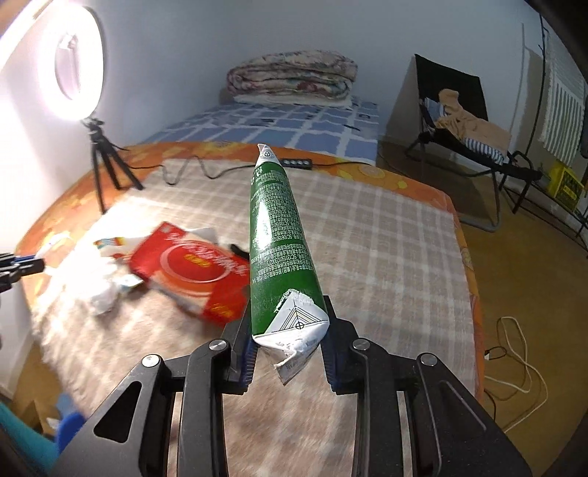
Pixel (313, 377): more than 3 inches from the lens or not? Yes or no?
Yes
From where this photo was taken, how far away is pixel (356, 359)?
2.8 inches, roughly.
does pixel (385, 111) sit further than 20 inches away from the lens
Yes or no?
Yes
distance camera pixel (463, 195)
Around 40.4 inches.
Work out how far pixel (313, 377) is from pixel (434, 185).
The distance is about 50.8 inches.
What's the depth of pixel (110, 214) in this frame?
The camera is 14.0 inches from pixel (110, 214).
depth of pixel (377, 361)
It's roughly 2.6 inches from the lens.
